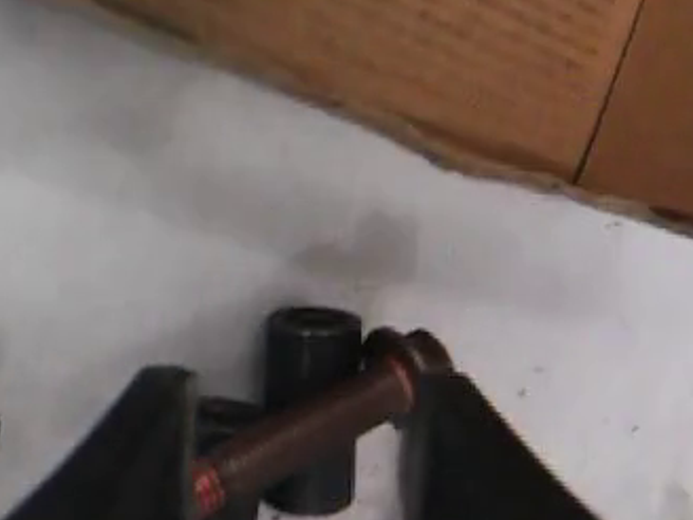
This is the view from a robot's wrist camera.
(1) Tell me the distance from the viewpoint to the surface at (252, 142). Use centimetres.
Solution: 18.5 cm
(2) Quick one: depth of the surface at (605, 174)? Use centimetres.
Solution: 21.2 cm
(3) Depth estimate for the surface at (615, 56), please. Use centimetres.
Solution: 22.4 cm
